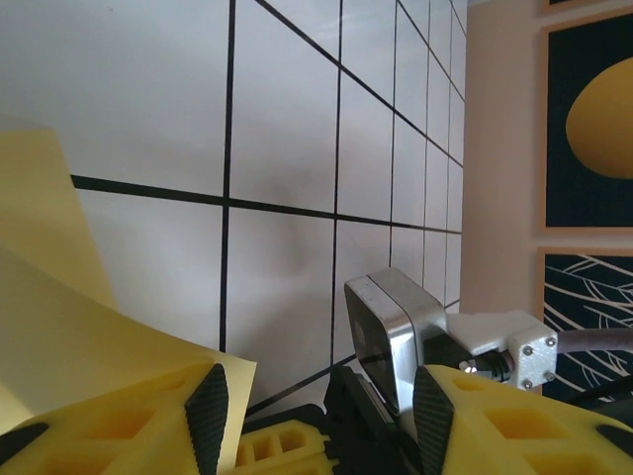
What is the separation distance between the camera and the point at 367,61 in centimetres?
29.6

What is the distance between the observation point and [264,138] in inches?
7.68

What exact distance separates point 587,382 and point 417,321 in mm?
606

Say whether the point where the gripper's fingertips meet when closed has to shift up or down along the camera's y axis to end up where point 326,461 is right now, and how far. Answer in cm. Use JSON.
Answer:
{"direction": "down", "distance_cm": 4.9}

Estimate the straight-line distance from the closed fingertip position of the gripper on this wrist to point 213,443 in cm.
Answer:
2.7

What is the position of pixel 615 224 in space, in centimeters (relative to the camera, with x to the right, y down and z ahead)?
(43.5, -2.3, 55.9)

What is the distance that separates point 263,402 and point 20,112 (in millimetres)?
160

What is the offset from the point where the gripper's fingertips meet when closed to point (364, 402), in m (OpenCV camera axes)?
(0.021, 0.038, 0.080)

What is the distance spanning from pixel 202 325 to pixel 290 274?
65 mm

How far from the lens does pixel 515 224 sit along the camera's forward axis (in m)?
0.619

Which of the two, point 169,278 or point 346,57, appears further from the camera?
point 346,57

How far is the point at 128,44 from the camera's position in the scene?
13.2 cm

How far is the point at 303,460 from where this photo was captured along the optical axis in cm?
14.6

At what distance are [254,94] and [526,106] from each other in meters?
0.582

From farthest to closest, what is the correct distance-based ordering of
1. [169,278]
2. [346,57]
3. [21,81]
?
1. [346,57]
2. [169,278]
3. [21,81]

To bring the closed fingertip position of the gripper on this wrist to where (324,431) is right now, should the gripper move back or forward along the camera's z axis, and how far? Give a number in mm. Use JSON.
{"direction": "forward", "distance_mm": 65}

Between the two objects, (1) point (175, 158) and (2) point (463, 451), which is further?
(1) point (175, 158)

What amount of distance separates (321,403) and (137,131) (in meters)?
0.193

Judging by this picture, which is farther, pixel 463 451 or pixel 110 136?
pixel 110 136

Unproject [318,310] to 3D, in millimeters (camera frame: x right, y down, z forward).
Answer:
(3, 44, 243)

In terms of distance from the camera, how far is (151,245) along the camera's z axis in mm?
142

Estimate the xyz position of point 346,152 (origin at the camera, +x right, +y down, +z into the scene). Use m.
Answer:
(0.022, -0.060, 0.270)

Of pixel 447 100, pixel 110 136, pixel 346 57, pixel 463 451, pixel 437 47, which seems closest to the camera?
pixel 463 451

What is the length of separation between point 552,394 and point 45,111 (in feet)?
2.323

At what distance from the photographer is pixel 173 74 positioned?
0.148m

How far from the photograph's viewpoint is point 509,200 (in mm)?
623

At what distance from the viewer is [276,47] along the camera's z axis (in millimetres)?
201
